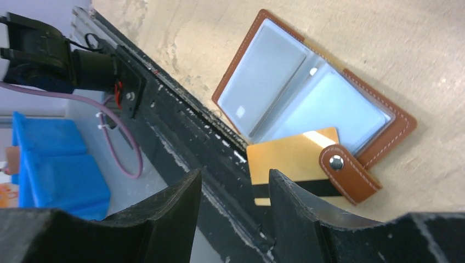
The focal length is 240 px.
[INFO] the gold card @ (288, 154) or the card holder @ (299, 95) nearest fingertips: The gold card.
